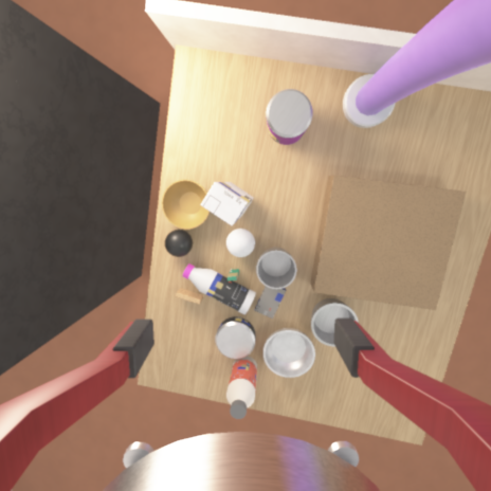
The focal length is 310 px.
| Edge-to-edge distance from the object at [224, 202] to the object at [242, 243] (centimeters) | 2.5 cm |
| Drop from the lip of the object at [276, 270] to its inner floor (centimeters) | 5.5 cm |
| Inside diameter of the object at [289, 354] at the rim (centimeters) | 9.9 cm |
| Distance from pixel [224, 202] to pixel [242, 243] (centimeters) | 14.2 cm |
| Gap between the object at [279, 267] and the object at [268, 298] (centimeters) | 0.7 cm |
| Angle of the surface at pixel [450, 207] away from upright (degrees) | 90 degrees |
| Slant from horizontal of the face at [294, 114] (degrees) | 0 degrees |
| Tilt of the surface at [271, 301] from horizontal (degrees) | 0 degrees |
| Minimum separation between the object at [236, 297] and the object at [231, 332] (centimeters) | 2.1 cm |
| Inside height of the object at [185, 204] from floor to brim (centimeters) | 3.5 cm |
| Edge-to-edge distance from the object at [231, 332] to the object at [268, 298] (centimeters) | 3.2 cm |
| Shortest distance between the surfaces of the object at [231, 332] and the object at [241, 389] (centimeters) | 1.2 cm |
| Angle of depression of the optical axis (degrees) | 77 degrees |
